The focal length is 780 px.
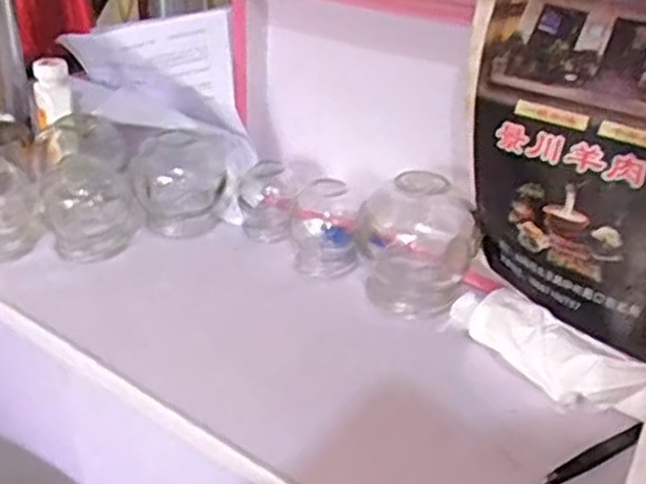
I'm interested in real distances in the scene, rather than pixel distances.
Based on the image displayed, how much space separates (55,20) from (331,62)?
509mm

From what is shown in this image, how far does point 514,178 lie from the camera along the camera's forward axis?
519 millimetres

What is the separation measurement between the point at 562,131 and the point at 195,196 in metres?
0.34

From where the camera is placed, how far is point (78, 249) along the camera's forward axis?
0.64 m

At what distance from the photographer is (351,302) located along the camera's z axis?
592 millimetres

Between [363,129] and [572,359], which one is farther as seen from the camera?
[363,129]

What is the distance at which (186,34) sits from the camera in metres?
0.69

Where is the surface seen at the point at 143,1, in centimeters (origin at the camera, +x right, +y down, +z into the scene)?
(-21.3, -28.6, 92.0)

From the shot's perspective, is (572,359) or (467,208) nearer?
(572,359)

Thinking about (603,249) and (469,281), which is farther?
(469,281)

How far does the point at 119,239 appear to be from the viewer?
2.198 feet

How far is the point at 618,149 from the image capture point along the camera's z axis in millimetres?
475

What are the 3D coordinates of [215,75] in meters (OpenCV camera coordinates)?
(-0.094, -0.145, 0.675)

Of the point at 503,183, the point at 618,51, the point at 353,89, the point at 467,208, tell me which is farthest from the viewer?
the point at 353,89

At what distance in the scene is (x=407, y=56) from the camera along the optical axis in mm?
611

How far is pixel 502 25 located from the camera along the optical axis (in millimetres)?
511

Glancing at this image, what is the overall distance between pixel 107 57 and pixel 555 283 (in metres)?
0.50

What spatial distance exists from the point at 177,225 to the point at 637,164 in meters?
0.38

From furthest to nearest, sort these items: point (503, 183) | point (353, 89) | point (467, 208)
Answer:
point (353, 89), point (467, 208), point (503, 183)

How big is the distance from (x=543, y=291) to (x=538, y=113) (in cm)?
11.5

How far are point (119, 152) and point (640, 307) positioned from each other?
18.58 inches

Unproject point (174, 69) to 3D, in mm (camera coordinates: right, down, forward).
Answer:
(-133, -154, 694)

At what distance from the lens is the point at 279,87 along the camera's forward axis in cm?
71.2
